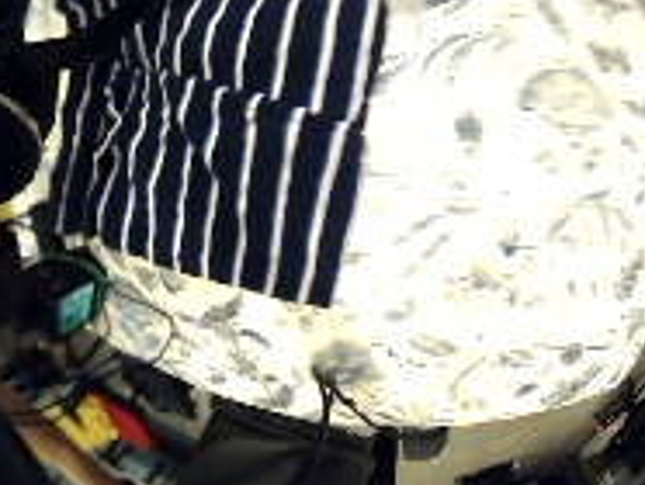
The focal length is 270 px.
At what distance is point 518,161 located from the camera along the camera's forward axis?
0.162 metres

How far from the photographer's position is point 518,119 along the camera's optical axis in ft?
0.480

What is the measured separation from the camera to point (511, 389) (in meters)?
0.297

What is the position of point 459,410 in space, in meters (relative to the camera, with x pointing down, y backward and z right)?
(0.253, -0.336, 0.192)

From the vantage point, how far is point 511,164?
6.46 inches

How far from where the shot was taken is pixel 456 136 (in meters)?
0.164

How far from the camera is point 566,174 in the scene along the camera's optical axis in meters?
0.156

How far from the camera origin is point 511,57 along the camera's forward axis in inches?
4.92

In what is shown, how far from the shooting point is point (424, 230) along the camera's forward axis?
206 mm

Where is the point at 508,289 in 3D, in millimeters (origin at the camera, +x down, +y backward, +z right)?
(51, -221, 170)

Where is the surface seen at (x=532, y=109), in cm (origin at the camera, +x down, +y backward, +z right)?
(-8.5, -14.0, 14.9)

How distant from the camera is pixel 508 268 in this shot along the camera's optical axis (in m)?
0.210
